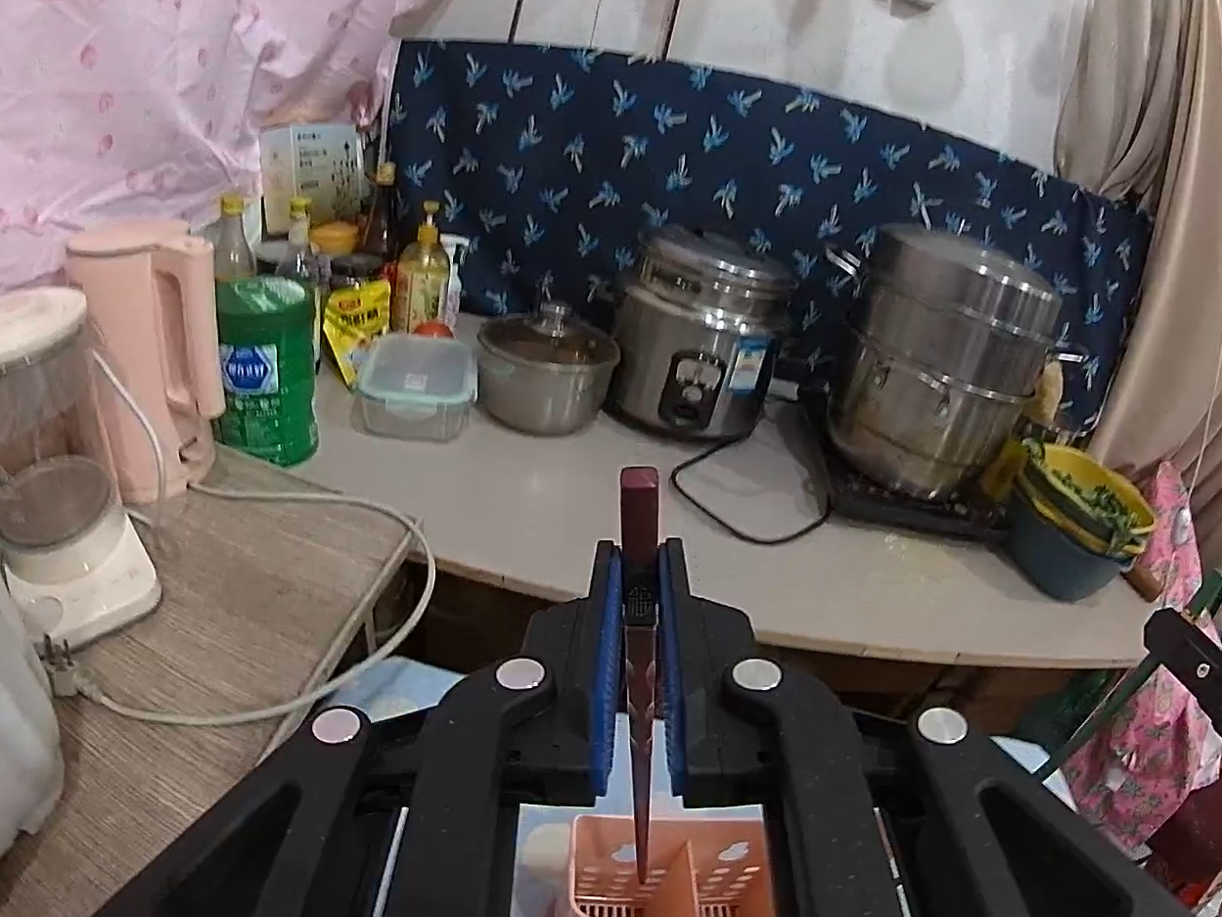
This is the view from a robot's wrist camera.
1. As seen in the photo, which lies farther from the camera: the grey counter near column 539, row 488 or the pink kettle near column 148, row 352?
grey counter
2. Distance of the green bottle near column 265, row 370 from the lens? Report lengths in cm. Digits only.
50.9
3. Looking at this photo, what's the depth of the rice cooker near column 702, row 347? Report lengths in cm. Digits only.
75.0
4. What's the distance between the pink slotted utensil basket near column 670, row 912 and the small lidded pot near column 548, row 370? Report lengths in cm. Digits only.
59.3
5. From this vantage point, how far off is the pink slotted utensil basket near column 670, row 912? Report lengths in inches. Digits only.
9.4
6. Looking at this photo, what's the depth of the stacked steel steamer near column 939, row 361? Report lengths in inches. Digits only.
25.3
